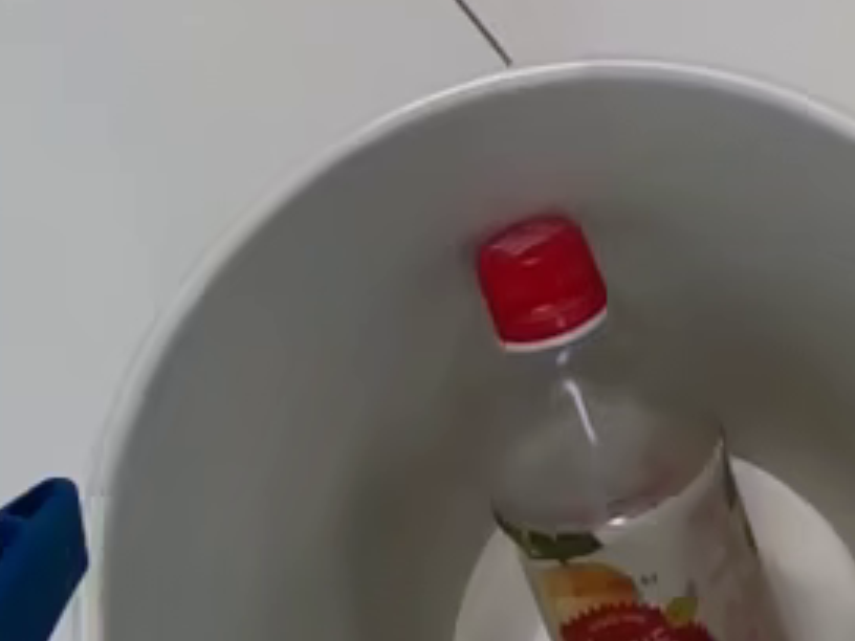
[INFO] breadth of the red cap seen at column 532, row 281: 3.0 cm.
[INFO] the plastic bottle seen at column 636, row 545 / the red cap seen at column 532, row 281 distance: 7.2 cm.
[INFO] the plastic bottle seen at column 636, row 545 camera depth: 31.2 cm.
